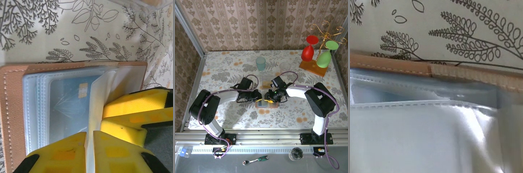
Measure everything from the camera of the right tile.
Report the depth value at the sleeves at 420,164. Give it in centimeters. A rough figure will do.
9cm.

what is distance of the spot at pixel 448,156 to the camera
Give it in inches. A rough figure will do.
3in.

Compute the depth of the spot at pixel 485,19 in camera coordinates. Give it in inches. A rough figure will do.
3in.

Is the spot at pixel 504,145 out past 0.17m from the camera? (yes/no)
No.

